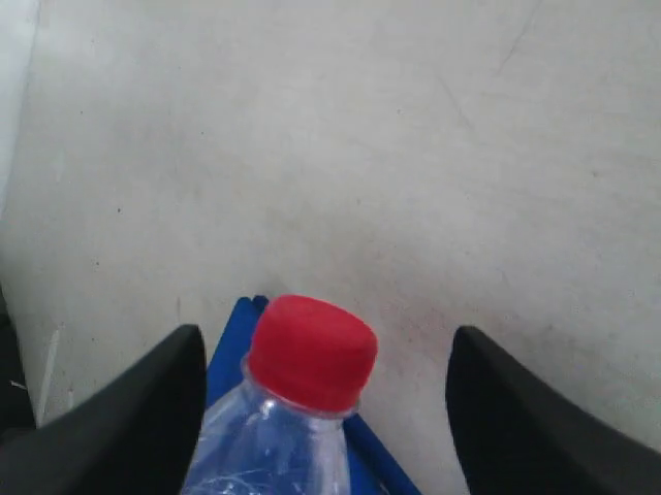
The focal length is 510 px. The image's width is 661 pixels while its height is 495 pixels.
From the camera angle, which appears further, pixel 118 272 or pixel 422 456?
pixel 118 272

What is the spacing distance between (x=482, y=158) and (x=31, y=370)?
1.802 feet

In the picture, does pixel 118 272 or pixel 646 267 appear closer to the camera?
pixel 646 267

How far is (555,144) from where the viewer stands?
0.133m

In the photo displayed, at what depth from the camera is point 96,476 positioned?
0.066m

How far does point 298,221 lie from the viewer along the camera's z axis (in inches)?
8.40

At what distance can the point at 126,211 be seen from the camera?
0.378m

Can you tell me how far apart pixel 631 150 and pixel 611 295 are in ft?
0.111

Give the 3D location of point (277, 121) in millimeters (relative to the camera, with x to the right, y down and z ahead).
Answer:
(-24, -48, 237)

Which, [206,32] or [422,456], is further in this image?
[206,32]

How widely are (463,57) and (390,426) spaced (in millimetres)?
118

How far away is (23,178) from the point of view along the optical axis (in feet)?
2.307

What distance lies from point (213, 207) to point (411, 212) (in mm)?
140

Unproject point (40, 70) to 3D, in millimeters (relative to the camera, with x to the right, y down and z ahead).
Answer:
(-394, -211, 703)

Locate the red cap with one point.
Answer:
(311, 352)

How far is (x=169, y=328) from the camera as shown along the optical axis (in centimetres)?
29.7

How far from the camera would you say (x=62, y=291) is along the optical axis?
481 mm

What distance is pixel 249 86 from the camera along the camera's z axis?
0.855ft
